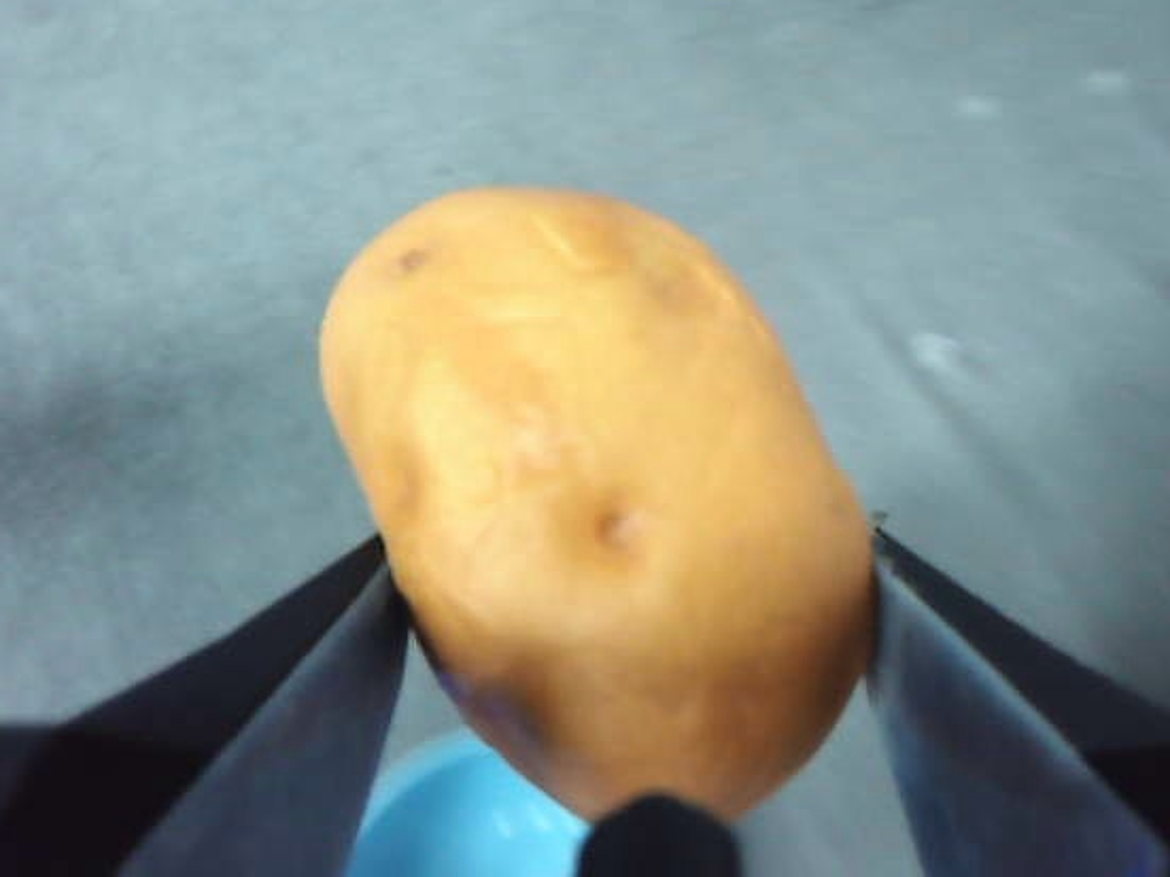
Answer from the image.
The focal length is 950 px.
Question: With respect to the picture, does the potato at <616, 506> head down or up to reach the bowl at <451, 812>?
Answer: down

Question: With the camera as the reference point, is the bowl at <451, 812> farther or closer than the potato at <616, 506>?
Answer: farther

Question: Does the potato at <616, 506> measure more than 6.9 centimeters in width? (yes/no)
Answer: no

